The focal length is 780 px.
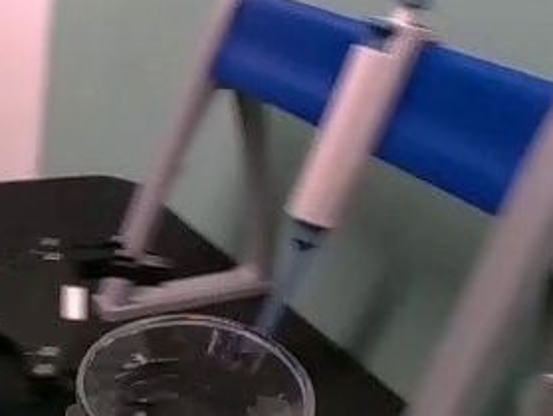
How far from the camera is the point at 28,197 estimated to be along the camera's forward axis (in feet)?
2.597

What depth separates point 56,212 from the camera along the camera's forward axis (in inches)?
30.40

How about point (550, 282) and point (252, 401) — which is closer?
point (252, 401)

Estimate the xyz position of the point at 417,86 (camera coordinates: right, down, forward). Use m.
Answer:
(0.074, -0.066, 0.439)

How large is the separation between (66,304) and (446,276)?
0.287 metres

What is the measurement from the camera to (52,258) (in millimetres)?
400

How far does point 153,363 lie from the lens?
173mm

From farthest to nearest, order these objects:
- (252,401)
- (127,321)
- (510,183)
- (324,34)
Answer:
(127,321) > (324,34) > (510,183) > (252,401)

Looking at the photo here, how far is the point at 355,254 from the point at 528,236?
0.261 metres

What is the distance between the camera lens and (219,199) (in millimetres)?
780

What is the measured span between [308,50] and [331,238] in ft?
0.651

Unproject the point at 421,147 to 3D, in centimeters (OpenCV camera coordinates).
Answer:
(7.5, -3.3, 43.5)

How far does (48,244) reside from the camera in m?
0.404

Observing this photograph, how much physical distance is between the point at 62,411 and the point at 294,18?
29.8 cm

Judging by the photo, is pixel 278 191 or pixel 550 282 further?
pixel 278 191

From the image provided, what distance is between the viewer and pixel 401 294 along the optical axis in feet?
1.977

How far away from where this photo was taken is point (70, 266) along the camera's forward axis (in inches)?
15.78

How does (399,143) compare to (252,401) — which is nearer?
(252,401)

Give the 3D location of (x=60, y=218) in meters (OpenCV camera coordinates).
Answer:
(-0.217, 0.011, 0.765)

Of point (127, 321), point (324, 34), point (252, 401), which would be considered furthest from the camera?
point (127, 321)

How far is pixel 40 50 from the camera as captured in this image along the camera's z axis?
1081 mm

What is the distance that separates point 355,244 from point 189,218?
24.3cm

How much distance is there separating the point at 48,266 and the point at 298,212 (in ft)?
0.470
